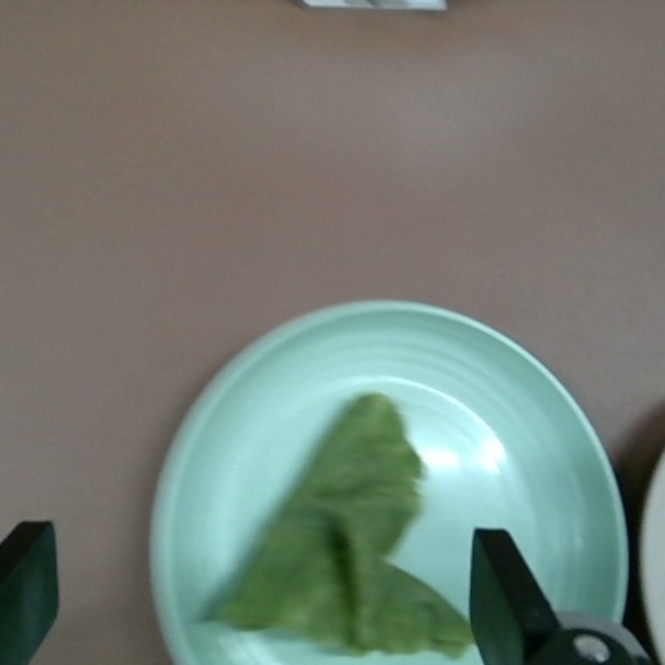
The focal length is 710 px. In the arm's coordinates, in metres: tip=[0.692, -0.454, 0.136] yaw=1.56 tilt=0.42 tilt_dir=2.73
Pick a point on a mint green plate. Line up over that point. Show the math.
Mint green plate: at (515, 458)
Spot straight below the gripper: (232, 538)
Gap right in the picture ≈ 0.128 m
Gap up in the picture ≈ 0.031 m
Picture right, in the arm's axes = (cos(yaw), sin(yaw)) = (cos(1.56), sin(1.56)) = (0.011, 1.000)
Picture up, in the arm's axes = (-sin(yaw), cos(yaw)) = (-1.000, 0.011)
Move = gap right × picture right + gap up × picture up = 0.128 × (0.011, 1.000) + 0.031 × (-1.000, 0.011) = (-0.030, 0.128) m
Goal = tip + move = (0.692, -0.454) + (-0.030, 0.128) = (0.662, -0.326) m
Distance to move = √((-0.030)² + 0.128²) = 0.131 m
Already lined up (within 0.02 m)? 0.131 ≥ 0.02, so no
